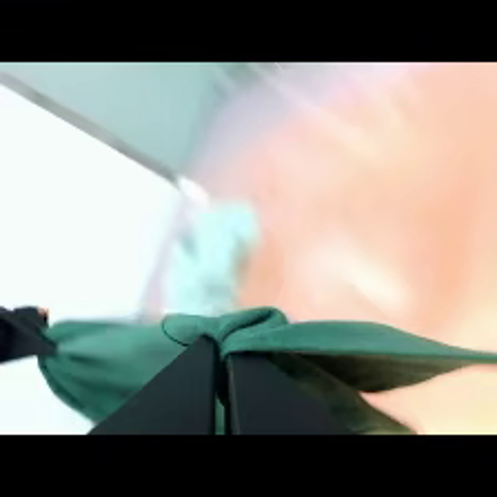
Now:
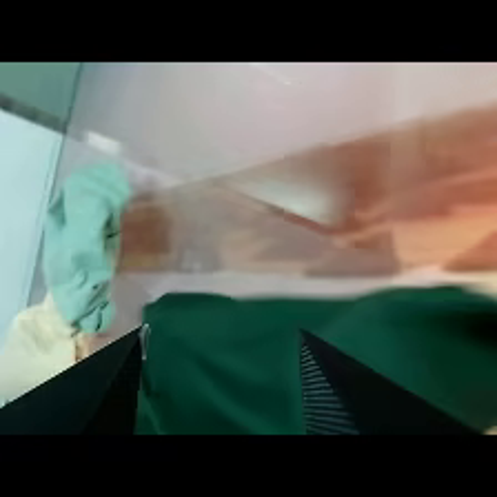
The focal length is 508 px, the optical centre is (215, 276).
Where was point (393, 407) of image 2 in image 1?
on the gripper
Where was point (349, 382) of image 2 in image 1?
on the gripper
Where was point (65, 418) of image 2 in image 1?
on the gripper
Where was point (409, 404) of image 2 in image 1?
on the gripper
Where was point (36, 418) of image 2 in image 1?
on the gripper
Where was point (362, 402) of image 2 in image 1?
on the gripper
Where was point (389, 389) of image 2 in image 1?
on the gripper
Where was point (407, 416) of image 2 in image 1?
on the gripper
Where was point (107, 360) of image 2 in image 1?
on the gripper
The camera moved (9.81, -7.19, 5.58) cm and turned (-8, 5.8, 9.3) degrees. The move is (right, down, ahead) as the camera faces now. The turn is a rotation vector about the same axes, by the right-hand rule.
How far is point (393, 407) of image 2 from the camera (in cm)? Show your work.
In image 1: it moves with the camera, so can't triangulate
Depth ≈ 12.7 cm
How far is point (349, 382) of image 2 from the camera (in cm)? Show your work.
In image 1: it moves with the camera, so can't triangulate
Depth ≈ 14.7 cm
